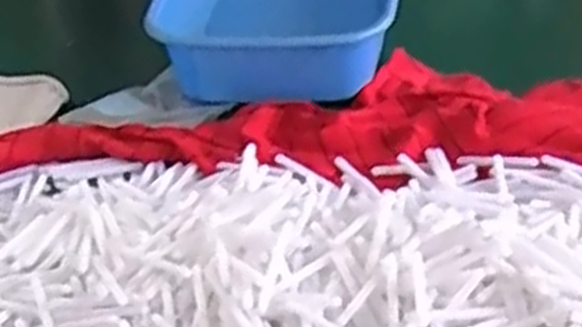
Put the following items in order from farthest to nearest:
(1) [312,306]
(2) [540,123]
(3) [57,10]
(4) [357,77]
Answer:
(3) [57,10], (4) [357,77], (2) [540,123], (1) [312,306]

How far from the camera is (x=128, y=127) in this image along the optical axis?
712mm

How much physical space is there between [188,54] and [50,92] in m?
0.13

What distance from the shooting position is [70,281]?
0.58 meters

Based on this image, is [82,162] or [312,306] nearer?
[312,306]

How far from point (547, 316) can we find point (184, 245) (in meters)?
0.23

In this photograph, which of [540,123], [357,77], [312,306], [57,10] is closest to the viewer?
[312,306]

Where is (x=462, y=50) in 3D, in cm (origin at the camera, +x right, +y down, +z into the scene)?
(20.7, -13.5, 112.6)

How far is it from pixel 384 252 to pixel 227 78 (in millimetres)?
253

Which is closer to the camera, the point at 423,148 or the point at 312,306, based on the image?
the point at 312,306

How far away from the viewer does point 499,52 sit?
1.12 metres

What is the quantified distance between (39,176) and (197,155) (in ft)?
0.39

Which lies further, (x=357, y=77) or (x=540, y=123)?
(x=357, y=77)

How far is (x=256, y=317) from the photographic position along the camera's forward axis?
540mm

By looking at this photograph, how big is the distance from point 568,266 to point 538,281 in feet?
0.08

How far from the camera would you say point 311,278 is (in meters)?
0.56

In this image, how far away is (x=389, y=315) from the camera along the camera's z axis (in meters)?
0.54

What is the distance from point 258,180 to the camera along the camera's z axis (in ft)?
2.12

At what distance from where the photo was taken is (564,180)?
639 millimetres

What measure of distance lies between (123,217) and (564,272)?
0.29 metres

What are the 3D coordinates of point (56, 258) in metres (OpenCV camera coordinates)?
(-0.151, 0.061, 0.598)

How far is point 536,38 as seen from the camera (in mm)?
1098

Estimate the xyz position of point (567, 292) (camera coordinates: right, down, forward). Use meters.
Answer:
(0.156, 0.073, 0.521)
